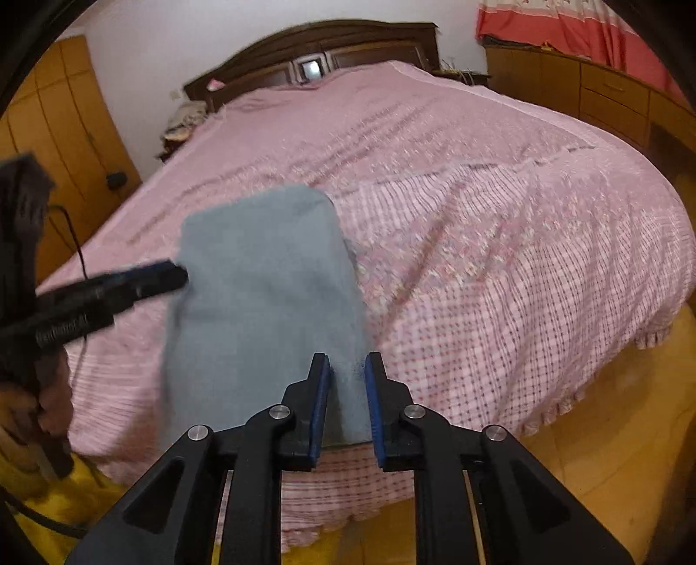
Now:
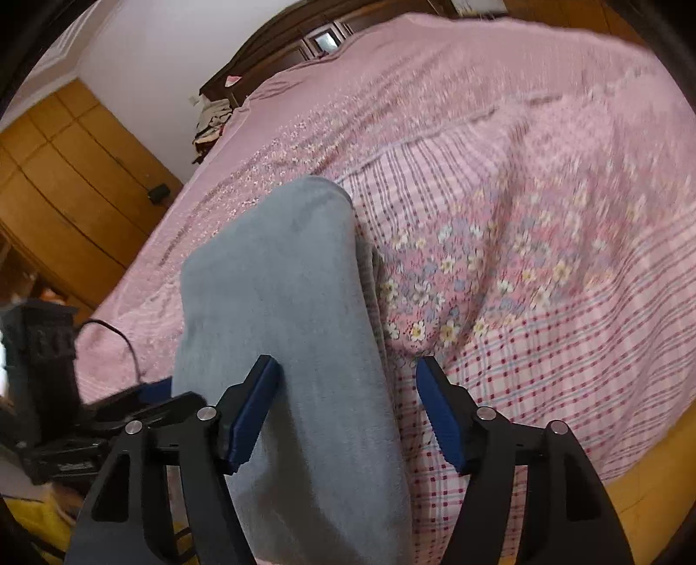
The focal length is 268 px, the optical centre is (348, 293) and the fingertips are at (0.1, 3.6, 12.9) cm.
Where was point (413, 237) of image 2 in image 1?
[377, 240]
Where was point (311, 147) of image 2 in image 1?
[299, 170]
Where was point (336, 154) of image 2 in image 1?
[321, 179]
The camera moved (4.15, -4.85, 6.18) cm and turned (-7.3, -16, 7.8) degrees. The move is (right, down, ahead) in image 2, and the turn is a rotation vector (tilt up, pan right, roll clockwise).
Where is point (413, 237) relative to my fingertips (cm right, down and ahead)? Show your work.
Same point in image 1: (377, 240)
Lens distortion: small
Corrected for the turn = (377, 240) rotated by (7.3, 16, -7.8) degrees = (449, 189)
Shift in y = 189 − 237 = -48 px
Pixels from centre = 189 − 293 = -104 px
Depth = (focal length × move down − pixels from centre × move ahead) ÷ shift = (268 × (-4.85) − (-104) × 6.18) ÷ (-48) = (-1299.8 − (-642.72)) ÷ (-48) = -657.08 ÷ (-48) = 13.7 cm
Right of the camera ≈ 3.5 cm
Down from the camera ≈ -2.9 cm
Offset = (right, down, depth) − fingertips = (3.5, -2.9, 13.7) − (0.1, 3.6, 12.9) = (3.4, -6.5, 0.8) cm
Between the fingers? no
